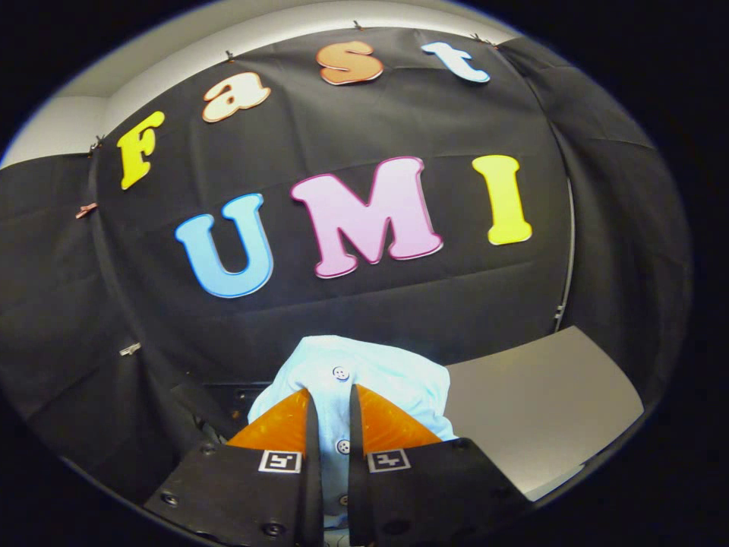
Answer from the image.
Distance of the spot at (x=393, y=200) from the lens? roughly 61.4 cm
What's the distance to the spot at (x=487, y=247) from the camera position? roughly 64.3 cm
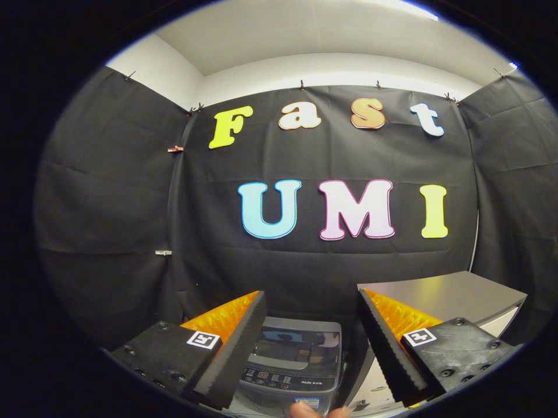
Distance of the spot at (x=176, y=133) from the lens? roughly 113.1 cm
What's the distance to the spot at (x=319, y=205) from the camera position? roughly 85.0 cm
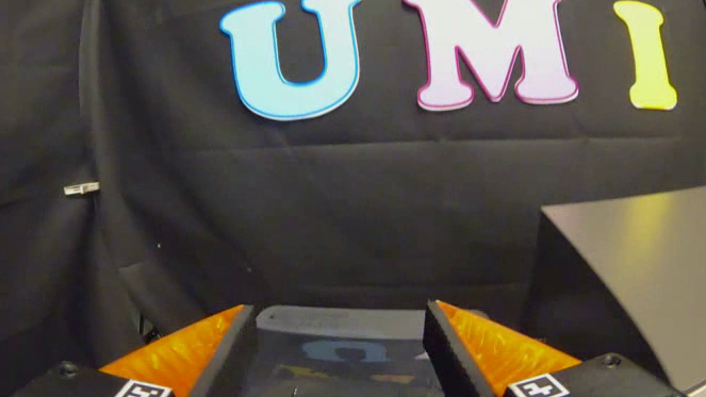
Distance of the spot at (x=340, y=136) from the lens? roughly 68.8 cm
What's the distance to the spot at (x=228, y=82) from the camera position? roughly 69.6 cm
